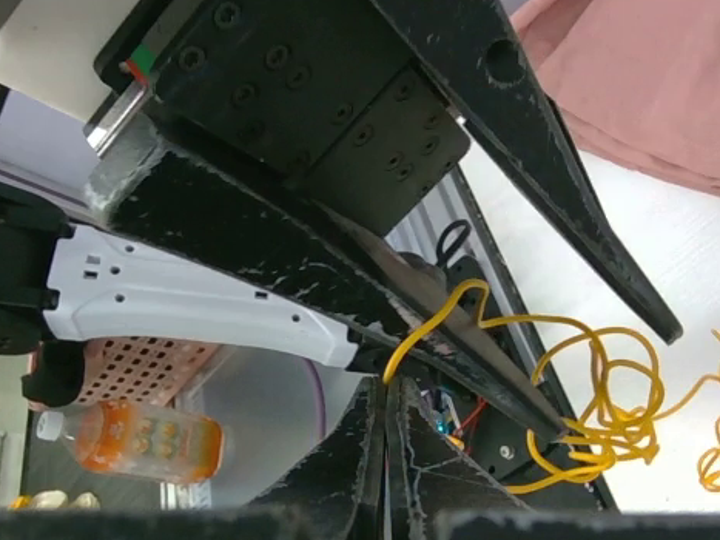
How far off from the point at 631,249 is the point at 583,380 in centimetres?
10.3

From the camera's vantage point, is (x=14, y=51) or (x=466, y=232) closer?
(x=14, y=51)

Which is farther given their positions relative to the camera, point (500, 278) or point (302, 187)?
point (500, 278)

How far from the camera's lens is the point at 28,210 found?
424mm

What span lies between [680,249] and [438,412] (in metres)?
0.228

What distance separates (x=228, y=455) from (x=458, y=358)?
0.711 metres

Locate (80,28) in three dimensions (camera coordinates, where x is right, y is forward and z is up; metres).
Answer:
(-0.049, 0.122, 0.042)

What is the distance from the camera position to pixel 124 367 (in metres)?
0.864

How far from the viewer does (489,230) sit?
0.603m

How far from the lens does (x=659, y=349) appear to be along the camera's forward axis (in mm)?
439

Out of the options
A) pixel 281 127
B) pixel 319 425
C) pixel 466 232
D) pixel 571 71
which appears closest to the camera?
pixel 281 127

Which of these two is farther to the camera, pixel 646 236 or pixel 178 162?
pixel 646 236

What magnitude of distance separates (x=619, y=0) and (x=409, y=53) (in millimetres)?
475

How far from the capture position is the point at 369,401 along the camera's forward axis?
0.122 metres

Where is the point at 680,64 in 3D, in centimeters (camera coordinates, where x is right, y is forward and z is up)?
(23.6, 48.7, 15.1)

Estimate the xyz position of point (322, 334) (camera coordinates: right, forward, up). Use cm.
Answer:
(-2.4, 44.4, -4.3)

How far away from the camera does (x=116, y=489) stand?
291.2 centimetres

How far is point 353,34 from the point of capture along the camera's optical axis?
139 millimetres

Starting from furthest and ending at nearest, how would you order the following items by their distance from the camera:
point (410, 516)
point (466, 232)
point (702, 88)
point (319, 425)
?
1. point (319, 425)
2. point (466, 232)
3. point (702, 88)
4. point (410, 516)

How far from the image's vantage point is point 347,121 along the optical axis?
0.154m

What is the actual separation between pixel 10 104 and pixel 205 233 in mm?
623

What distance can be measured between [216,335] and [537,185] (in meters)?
0.340

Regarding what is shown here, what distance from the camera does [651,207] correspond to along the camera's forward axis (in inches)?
18.93
